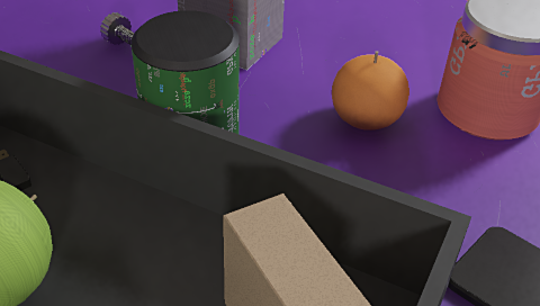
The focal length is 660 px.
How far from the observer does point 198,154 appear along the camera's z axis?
0.446 meters

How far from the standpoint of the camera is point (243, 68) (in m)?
0.616

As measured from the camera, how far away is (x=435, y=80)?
0.614m

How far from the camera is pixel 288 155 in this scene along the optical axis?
0.416 meters

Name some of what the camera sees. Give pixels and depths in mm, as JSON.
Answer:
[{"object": "box", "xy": [293, 304], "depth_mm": 321}, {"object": "USB stick", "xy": [10, 170], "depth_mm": 489}, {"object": "bolt", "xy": [116, 29], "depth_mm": 629}]

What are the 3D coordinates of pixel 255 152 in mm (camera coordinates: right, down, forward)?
(-9, 0, 419)

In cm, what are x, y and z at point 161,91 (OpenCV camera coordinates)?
(-7.3, -4.1, 44.2)

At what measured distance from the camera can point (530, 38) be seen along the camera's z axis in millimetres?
488

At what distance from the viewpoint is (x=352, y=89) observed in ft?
1.711

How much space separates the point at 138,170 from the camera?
488mm

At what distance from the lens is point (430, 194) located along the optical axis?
0.502 meters
